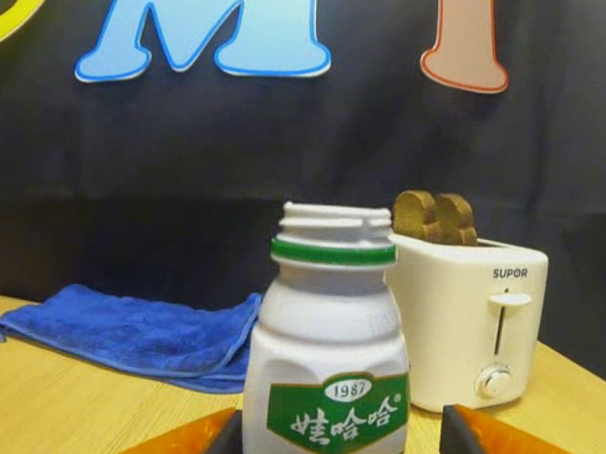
So how far away from us is the spot at (137, 218) in this picture? Use a full sentence.
From where the picture was taken, the spot at (137, 218) is about 50.1 cm away.
dist the spot at (538, 137) to the spot at (478, 82)? Use a full sentence.
As the crow flies, the spot at (538, 137) to the spot at (478, 82) is 13.3 cm.
How far into the scene is the spot at (502, 55), counting from the camera? Use a full sentence.
The spot at (502, 55) sits 50.4 cm from the camera.
How far away does the spot at (478, 82) sit from the point where this was shot? Use a full sentence.
The spot at (478, 82) has a depth from the camera of 50.7 cm.
The spot at (502, 55) from the spot at (256, 103), distance? Use a full sentence.
As the crow flies, the spot at (502, 55) to the spot at (256, 103) is 38.1 cm.
how far away is the spot at (538, 137) from the camera in this shot
Use a full sentence.
The estimated depth of the spot at (538, 137) from the camera is 51.6 cm.
At what distance from the camera does the spot at (87, 256) appear? Use a full sentence.
From where the picture was taken, the spot at (87, 256) is about 51.3 cm away.
What is the distance between the camera and the spot at (256, 103)? Use a full sentence.
From the lens, the spot at (256, 103) is about 48.5 cm away.
